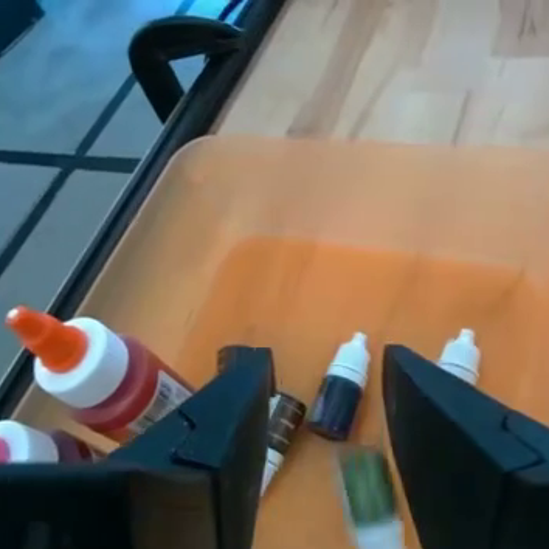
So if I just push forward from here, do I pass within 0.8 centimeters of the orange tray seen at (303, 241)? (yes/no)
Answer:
No.
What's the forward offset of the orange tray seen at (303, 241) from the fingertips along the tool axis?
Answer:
17.6 centimeters.
